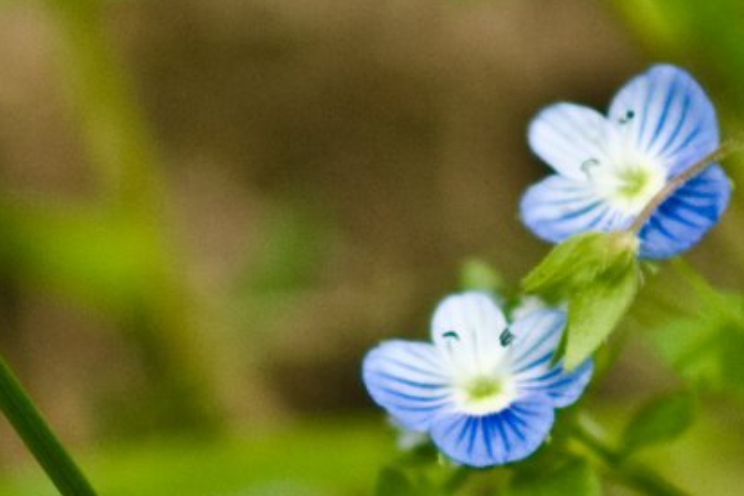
The blue flower seen at (x=478, y=380) is how far from the camera?
About 148 mm.

depth from camera for the spot at (x=401, y=387)
About 144 mm.

I'm checking: the flower petal seen at (x=495, y=432) further than 300 mm from the camera?
No.

Tell me how far into the scene the spot at (x=735, y=322) sits, measured from the camera.
About 153 mm.

What is the Euclidean distance between the blue flower seen at (x=478, y=380) and the flower petal seen at (x=495, y=432)?
About 6 mm.

Please compute the straight-line distance between the spot at (x=401, y=387) and the spot at (x=520, y=432).
About 6 mm.

